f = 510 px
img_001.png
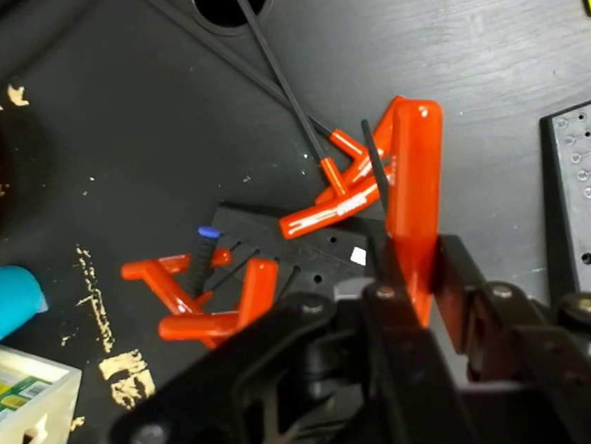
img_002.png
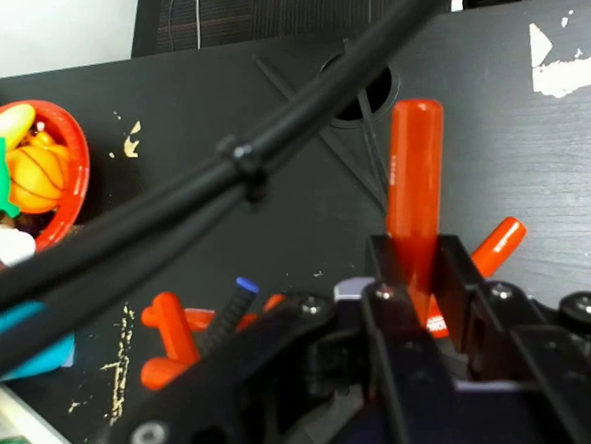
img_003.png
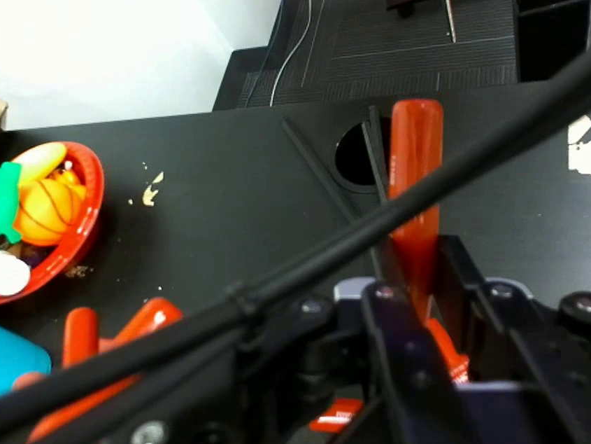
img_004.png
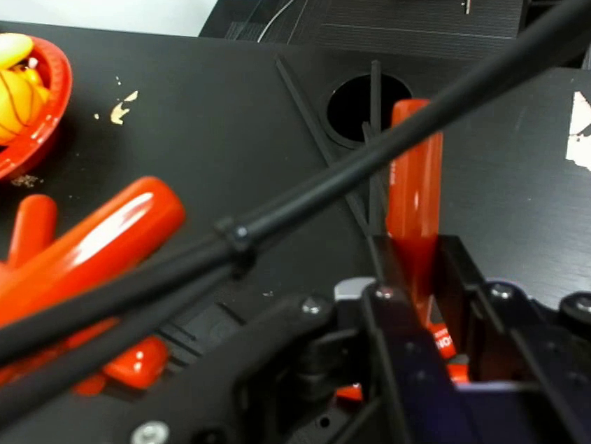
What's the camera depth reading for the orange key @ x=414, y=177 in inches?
6.1 inches
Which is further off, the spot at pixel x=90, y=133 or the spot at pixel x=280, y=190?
the spot at pixel x=90, y=133
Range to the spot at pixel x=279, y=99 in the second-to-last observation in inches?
63.1 inches
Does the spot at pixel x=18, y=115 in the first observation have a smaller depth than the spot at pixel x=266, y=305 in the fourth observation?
no
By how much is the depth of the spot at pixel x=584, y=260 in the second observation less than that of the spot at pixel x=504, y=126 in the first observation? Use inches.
3.3 inches
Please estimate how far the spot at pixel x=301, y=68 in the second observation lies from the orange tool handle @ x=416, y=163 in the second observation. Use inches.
14.5 inches
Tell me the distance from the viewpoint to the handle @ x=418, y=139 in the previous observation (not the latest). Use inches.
6.1 inches
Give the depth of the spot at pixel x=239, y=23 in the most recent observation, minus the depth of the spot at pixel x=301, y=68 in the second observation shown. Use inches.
43.4 inches
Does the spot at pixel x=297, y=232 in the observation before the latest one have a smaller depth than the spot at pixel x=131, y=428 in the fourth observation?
no
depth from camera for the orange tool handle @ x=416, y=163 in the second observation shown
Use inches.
6.1 inches
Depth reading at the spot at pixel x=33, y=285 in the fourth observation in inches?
4.8 inches
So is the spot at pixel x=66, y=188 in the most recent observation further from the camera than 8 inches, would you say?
yes
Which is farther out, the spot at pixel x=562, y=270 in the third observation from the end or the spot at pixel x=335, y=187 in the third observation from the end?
the spot at pixel x=335, y=187 in the third observation from the end
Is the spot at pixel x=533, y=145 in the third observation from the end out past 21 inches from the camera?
no
